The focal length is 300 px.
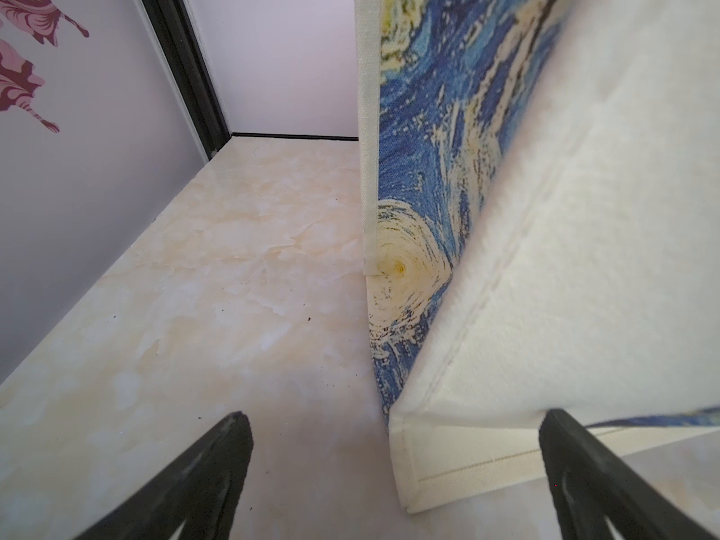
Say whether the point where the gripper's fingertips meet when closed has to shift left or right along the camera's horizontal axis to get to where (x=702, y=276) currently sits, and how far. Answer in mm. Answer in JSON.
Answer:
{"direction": "right", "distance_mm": 55}

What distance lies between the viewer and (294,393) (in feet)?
0.598

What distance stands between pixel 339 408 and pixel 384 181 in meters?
0.124

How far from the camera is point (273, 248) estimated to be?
26.6cm

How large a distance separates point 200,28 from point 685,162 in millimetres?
506

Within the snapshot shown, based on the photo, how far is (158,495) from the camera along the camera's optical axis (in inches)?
2.72

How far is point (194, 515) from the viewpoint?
3.22 inches

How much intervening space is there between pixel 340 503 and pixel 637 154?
16.5 cm

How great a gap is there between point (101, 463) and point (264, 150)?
1.025 ft

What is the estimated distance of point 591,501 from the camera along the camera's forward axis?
2.79 inches

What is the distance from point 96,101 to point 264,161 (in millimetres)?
162

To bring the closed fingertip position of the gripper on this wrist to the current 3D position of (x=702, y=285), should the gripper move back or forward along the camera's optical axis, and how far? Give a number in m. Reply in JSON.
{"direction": "back", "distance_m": 0.044}

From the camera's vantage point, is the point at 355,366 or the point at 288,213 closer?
the point at 355,366

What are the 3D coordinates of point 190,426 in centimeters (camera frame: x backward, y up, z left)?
(-17.6, -7.9, 9.0)

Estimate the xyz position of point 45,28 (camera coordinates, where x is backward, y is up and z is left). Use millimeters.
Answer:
(-281, 194, 268)

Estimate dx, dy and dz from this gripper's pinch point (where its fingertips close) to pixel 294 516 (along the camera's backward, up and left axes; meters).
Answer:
(-0.048, -0.057, 0.039)

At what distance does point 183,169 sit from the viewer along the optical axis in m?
0.420

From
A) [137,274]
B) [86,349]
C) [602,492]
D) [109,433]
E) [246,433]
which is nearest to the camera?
[602,492]

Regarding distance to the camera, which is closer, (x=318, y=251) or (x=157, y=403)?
(x=157, y=403)

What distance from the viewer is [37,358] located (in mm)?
212

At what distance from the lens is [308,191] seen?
1.050 ft

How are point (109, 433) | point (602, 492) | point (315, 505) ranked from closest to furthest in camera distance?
point (602, 492)
point (315, 505)
point (109, 433)

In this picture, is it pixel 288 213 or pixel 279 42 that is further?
pixel 279 42

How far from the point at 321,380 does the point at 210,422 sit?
2.41 inches

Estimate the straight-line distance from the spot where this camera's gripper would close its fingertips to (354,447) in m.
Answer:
0.075

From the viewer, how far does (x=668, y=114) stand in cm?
3.8

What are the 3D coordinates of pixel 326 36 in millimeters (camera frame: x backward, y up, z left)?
(-371, 272, 40)
